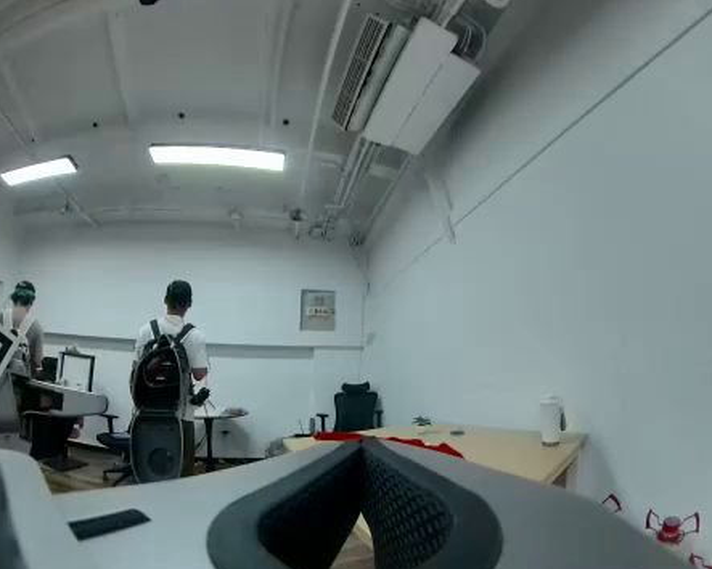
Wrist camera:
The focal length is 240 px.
Checking: how far is the spot at [413, 401] from my camera right now? Answer in a sentence.

From the viewpoint of this photo, the spot at [413, 401] is 196 centimeters away.

How far is the spot at [457, 167] from where the picture was taken? Answer in a sentence.

The distance from the camera to the spot at [457, 167] comes out to 177 centimeters.

Along the viewing direction, how far away is the spot at [527, 462]? Answer in a sentence.

Relative to the camera, the spot at [527, 462] sits at a depth of 55 centimeters.

How far is the spot at [254, 314] from where the picture was taken? Answer in a sentence.

The spot at [254, 314] lies at roughly 282 centimeters from the camera.

How far away does the spot at [193, 212] sit from the point where this was shot? Answer in a sentence.

Seen from the camera, the spot at [193, 212] lies at a depth of 276 centimeters.

